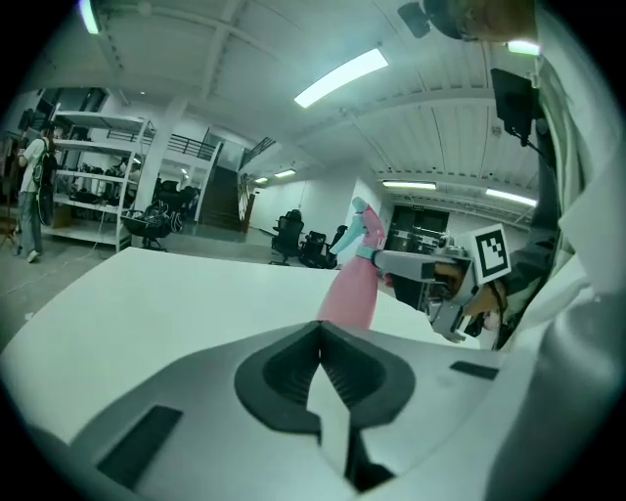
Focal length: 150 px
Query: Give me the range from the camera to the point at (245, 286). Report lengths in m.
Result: 0.393 m
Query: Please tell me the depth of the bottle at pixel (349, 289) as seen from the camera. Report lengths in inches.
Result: 7.0 in
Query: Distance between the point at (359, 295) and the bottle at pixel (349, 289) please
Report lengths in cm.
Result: 1.4 cm
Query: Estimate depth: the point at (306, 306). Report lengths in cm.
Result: 39.1 cm
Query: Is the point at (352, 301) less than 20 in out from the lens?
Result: yes
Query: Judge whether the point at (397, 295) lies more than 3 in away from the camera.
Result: yes
